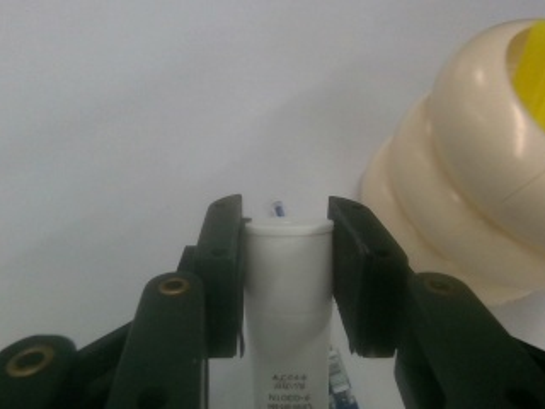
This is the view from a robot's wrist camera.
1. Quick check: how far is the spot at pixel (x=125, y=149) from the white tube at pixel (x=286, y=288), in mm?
Best guess: 138 millimeters.
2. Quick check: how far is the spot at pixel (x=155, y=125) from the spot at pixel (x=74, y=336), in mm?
Best guess: 115 millimeters.
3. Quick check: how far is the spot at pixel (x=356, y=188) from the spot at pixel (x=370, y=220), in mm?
Best guess: 126 millimeters.
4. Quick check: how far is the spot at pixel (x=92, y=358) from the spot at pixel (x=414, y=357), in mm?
Best guess: 58 millimeters.
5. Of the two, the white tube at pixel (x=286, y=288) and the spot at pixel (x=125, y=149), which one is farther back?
The spot at pixel (x=125, y=149) is deeper.
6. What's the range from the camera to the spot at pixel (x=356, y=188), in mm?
Roughly 215 millimeters.
